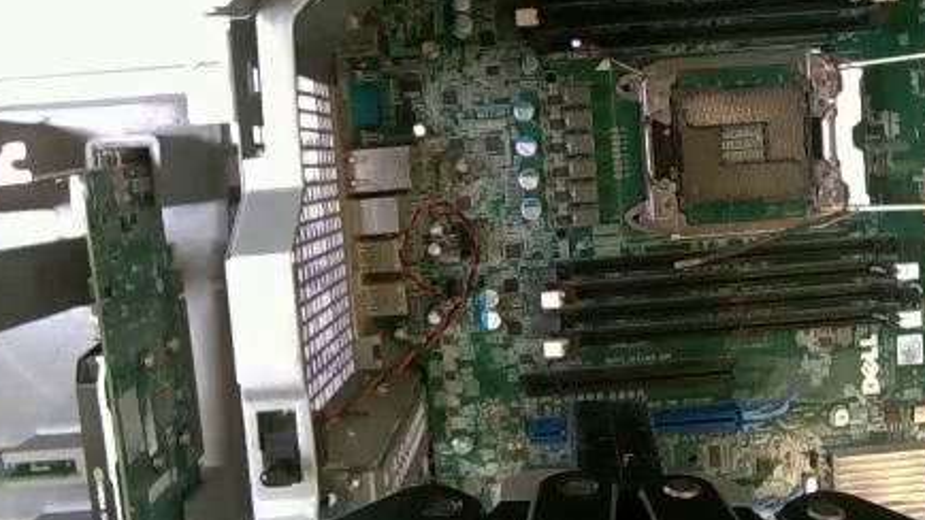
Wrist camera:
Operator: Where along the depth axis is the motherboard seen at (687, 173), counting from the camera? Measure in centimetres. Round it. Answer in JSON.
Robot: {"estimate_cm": 35}
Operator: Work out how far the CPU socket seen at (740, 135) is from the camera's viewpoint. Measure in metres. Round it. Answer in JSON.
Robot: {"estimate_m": 0.35}
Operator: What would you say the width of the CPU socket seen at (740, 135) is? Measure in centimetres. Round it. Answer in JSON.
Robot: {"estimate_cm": 8}
